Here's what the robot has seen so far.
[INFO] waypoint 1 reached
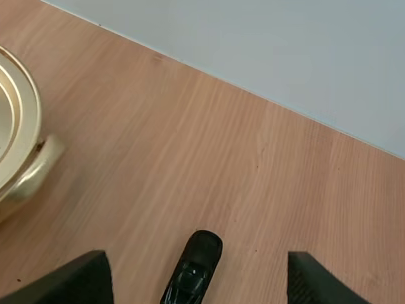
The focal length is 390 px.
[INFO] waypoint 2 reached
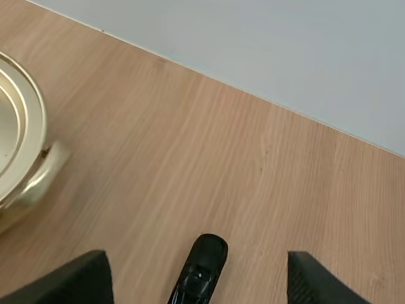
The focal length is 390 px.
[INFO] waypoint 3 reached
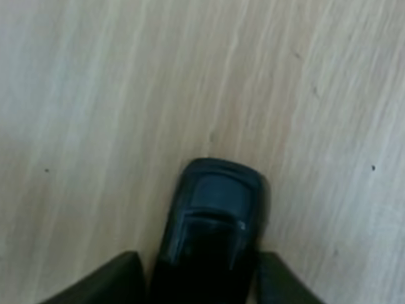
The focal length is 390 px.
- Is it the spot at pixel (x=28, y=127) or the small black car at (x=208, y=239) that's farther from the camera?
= spot at pixel (x=28, y=127)
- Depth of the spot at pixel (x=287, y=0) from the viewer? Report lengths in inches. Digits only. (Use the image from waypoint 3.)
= 4.9
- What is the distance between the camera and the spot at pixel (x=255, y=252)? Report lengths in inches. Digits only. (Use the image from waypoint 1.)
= 12.7
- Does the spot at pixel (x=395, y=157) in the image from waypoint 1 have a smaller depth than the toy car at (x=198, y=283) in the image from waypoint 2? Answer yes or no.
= no
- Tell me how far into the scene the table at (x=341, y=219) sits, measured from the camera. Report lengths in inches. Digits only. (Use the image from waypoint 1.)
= 14.2
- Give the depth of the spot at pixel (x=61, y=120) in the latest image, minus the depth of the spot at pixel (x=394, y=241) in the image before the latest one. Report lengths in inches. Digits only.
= -9.0
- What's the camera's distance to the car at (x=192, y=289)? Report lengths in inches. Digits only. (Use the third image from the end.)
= 10.8
